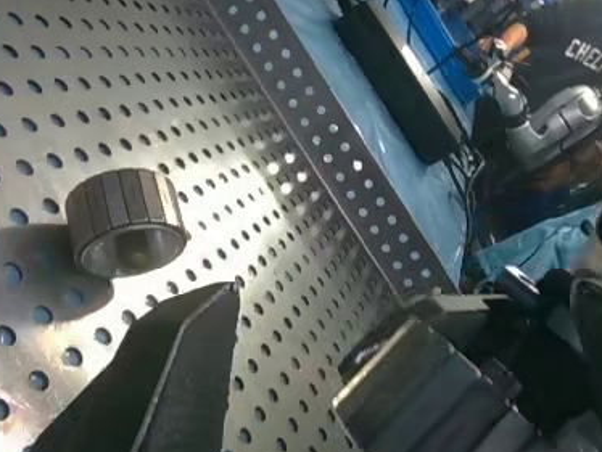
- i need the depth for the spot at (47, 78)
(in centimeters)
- Roughly 24.9 centimeters.
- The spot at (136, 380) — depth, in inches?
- Roughly 2.9 inches.
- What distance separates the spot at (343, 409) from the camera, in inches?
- Roughly 4.9 inches.
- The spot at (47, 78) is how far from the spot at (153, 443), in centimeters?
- Roughly 21.6 centimeters.
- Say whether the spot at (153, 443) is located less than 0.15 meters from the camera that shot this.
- Yes.
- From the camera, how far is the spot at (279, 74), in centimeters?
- Roughly 43.6 centimeters.
